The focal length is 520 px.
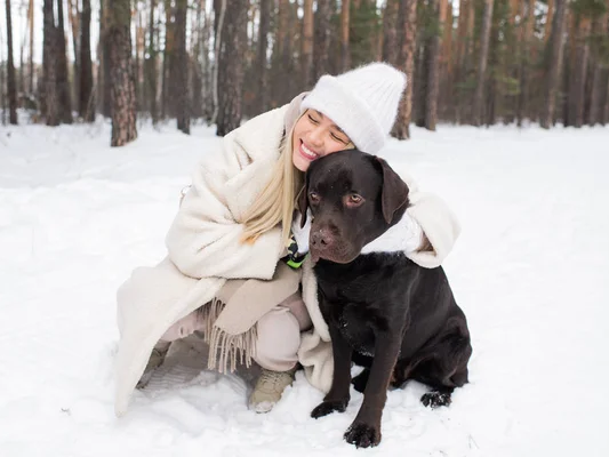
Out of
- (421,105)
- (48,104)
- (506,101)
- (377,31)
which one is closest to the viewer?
(48,104)

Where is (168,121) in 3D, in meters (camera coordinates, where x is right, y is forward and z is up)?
(-4.34, 16.78, 3.41)

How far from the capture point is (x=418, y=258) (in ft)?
7.85

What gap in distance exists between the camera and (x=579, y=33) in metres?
21.3

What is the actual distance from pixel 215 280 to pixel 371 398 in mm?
890

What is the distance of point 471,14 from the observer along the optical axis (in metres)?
29.7

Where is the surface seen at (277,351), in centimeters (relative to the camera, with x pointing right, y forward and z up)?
(-14, 260, -61)

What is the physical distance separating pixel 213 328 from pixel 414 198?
1.18 meters

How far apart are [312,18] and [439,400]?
18.8m

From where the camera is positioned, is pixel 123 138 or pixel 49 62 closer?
pixel 123 138

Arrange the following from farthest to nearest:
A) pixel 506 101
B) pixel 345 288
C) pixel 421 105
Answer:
pixel 506 101
pixel 421 105
pixel 345 288

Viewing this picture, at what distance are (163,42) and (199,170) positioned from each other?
21.8 meters

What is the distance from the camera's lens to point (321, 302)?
248 centimetres

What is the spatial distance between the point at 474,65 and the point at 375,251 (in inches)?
1052

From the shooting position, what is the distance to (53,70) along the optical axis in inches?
506

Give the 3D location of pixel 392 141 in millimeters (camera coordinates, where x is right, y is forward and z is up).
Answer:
(1878, 11096, 1861)

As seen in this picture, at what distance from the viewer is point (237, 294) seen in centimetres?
246

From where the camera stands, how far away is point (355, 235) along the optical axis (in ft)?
6.74

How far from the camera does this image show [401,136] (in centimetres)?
1144

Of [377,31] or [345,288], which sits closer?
[345,288]

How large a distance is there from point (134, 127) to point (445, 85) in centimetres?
2482

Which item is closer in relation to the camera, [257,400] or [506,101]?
[257,400]

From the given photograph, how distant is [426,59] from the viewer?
52.5 feet
